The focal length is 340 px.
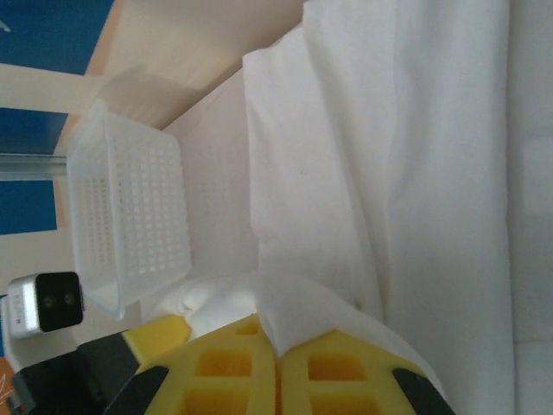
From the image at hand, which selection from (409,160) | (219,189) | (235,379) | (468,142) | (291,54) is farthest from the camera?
(219,189)

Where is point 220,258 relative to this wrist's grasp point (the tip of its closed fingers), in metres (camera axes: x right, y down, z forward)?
(-0.065, 0.026, 0.305)

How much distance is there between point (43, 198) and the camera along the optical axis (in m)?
0.65

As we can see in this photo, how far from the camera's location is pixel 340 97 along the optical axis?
242 millimetres

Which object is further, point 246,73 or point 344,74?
point 246,73

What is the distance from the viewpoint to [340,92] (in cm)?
24.2

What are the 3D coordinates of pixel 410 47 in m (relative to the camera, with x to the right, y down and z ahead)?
(0.080, -0.094, 0.198)

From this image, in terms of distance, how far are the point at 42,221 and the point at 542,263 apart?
75.5 centimetres

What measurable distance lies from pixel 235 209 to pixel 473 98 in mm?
249

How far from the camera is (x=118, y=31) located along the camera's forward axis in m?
0.27

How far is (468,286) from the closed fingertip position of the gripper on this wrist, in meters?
0.14

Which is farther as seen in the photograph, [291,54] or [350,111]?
[291,54]

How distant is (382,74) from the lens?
8.44 inches

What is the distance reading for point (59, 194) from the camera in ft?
2.20

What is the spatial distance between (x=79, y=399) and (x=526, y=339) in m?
0.26

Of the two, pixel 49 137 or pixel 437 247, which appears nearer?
pixel 437 247

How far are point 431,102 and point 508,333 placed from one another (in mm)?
127

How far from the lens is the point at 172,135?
489 mm

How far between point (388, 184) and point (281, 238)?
0.12 metres

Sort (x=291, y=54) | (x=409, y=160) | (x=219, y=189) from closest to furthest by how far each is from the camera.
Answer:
1. (x=409, y=160)
2. (x=291, y=54)
3. (x=219, y=189)

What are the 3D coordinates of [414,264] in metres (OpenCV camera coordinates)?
(0.085, 0.035, 0.206)

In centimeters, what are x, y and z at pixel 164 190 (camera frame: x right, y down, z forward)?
(-14.1, -2.2, 43.3)

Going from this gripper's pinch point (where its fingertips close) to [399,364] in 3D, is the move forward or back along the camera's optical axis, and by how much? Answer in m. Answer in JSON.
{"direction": "back", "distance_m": 0.029}

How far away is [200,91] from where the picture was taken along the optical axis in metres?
0.41

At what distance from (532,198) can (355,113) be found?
0.12 meters

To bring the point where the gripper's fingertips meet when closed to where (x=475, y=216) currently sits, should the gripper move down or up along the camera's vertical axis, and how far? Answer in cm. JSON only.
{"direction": "up", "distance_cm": 2.9}

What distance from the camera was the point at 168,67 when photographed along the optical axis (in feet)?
1.12
